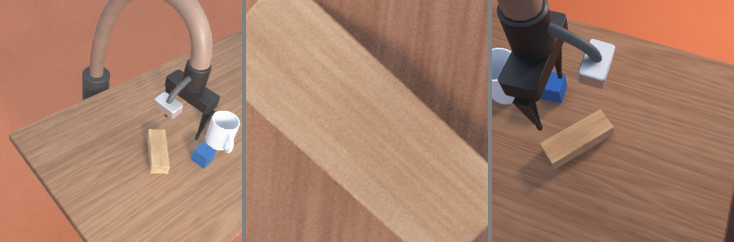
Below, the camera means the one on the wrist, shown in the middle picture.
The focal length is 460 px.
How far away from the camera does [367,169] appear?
18.5cm

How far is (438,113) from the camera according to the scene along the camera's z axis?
0.218 metres

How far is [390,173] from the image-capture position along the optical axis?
7.36 inches

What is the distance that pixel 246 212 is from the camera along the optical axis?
21.4 centimetres

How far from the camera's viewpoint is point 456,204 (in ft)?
0.632

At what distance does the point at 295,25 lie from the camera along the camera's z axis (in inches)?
6.79

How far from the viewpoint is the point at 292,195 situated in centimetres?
21.5
